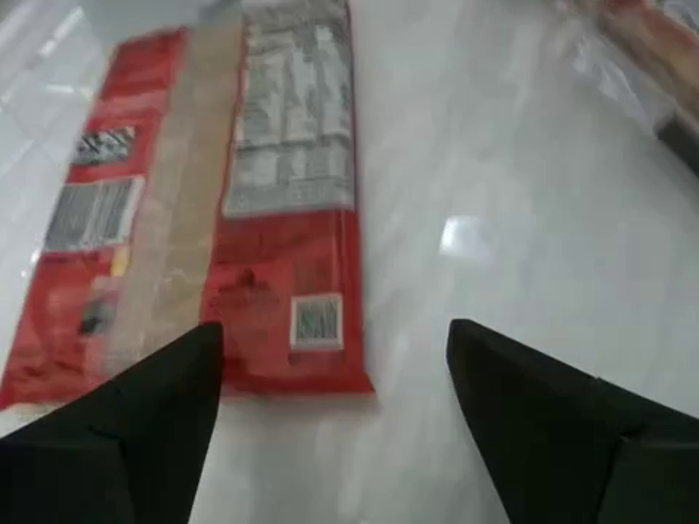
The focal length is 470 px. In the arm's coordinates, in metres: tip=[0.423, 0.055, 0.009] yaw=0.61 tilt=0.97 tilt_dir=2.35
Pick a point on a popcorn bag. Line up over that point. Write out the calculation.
Popcorn bag: pixel (201, 233)
Spot straight below the gripper: (338, 349)
Gap right in the image ≈ -0.037 m
Gap up in the image ≈ 0.038 m
Image right, in the arm's axes = (cos(yaw), sin(yaw)) = (cos(0.61), sin(0.61)) = (0.820, 0.573)
Image up, in the arm's axes = (-sin(yaw), cos(yaw)) = (-0.573, 0.820)
Move = gap right × image right + gap up × image up = -0.037 × (0.820, 0.573) + 0.038 × (-0.573, 0.820) = (-0.052, 0.010) m
Goal = tip + move = (0.423, 0.055) + (-0.052, 0.010) = (0.371, 0.065) m
Distance to move = √((-0.052)² + 0.010²) = 0.053 m
Already lined up (within 0.02 m)? 0.053 ≥ 0.02, so no
